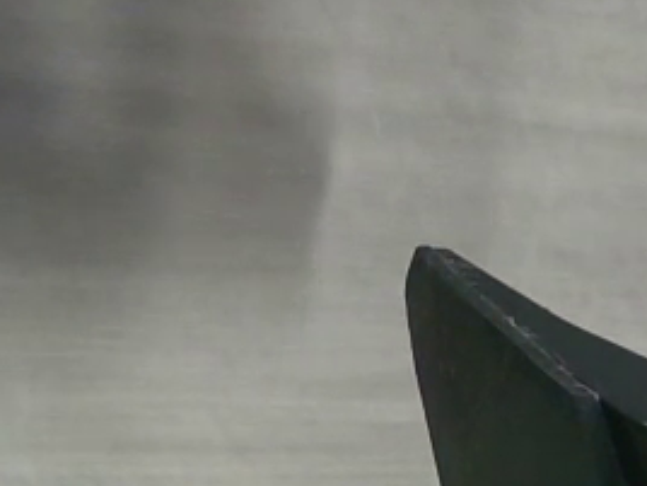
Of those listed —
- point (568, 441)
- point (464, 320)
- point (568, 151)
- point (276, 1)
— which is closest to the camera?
point (568, 441)

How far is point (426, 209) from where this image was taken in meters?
0.192

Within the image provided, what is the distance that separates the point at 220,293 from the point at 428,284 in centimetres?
5.5

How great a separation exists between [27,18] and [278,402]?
9.1 cm

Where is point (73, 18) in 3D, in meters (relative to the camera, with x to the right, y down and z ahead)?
(-0.043, -0.039, 0.159)

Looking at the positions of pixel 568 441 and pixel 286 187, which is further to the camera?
pixel 286 187

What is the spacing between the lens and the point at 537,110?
192 mm

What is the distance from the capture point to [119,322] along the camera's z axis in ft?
0.589

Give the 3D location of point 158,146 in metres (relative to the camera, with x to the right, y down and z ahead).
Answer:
(-0.030, -0.018, 0.171)

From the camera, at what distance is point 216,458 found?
0.195 metres

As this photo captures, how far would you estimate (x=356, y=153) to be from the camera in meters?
0.183

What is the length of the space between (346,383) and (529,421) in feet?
0.321

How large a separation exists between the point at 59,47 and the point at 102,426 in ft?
0.246

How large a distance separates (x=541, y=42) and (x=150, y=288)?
0.089 m

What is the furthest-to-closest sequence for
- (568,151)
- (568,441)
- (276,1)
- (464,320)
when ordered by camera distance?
(568,151), (276,1), (464,320), (568,441)

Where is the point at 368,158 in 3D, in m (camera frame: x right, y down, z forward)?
(0.008, -0.016, 0.184)

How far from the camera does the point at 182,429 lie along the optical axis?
0.191 metres

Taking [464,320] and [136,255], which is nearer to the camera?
[464,320]

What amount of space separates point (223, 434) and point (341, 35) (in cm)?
8.3

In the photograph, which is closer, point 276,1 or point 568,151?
point 276,1

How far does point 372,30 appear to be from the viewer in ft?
0.579

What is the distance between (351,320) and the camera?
19.5 centimetres

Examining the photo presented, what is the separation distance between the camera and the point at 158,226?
0.176 metres
